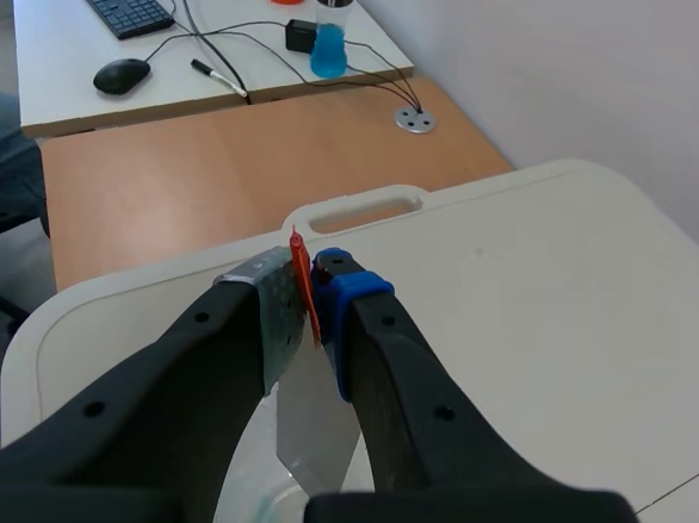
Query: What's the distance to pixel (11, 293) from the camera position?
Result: 130.5 centimeters.
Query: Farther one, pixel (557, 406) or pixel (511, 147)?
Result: Pixel (511, 147).
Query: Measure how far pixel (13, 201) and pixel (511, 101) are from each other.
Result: 104.2 centimeters.
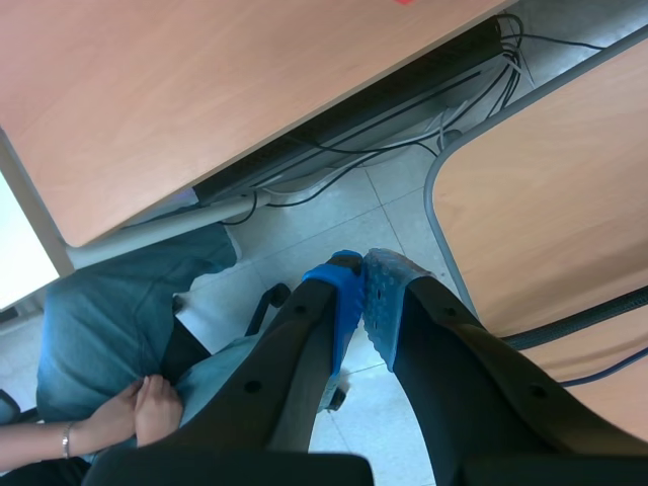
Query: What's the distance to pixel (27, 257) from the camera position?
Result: 52.6 centimeters.
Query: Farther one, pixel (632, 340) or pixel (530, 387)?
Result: Pixel (632, 340).
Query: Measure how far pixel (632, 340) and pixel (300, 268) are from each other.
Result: 92.8 centimeters.
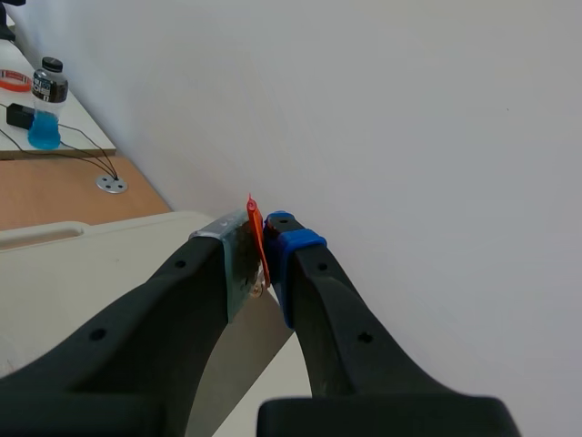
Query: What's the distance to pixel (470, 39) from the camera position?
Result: 47.9 centimeters.
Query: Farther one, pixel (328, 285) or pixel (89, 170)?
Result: Pixel (89, 170).
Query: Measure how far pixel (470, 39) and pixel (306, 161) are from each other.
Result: 32.2 centimeters.
